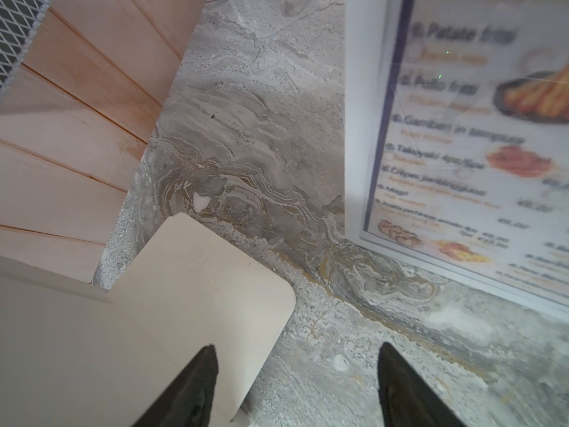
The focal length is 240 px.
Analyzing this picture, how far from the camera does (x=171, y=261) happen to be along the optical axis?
0.728 feet

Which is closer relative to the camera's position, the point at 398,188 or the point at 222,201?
the point at 398,188

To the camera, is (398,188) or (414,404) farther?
(398,188)

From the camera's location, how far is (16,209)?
0.26 meters

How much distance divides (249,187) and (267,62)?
126 mm

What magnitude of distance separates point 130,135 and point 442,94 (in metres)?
0.33

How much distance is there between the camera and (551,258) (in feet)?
0.31

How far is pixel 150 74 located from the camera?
0.31 m

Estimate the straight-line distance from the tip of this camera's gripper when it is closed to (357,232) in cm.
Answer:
8.6

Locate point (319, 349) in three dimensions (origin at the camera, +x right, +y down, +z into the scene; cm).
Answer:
(2.6, 9.1, 16.8)

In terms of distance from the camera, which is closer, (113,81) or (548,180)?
(548,180)

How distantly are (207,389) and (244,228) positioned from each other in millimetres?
135

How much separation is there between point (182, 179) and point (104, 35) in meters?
0.20

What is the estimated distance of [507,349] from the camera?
0.437ft

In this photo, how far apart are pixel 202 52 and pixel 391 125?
0.28 meters

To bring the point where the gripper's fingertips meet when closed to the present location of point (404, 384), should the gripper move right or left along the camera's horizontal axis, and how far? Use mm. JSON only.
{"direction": "right", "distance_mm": 31}

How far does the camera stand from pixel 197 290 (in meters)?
0.21

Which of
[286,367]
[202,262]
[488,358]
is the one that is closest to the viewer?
[488,358]

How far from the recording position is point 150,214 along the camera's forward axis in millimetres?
253

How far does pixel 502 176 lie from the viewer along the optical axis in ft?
0.25

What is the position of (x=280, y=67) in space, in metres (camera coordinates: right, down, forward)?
(-0.003, -0.135, 0.240)

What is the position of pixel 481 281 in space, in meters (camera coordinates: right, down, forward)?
(0.116, 0.037, 0.134)

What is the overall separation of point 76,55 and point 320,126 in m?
0.28

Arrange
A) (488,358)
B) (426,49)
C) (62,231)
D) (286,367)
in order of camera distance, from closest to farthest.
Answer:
1. (426,49)
2. (488,358)
3. (286,367)
4. (62,231)

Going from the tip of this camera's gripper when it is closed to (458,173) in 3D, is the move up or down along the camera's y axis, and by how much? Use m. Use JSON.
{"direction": "up", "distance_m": 0.066}

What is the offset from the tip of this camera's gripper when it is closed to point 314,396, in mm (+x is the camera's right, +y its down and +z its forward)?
(16, 66, 68)

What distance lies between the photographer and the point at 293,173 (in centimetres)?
20.8
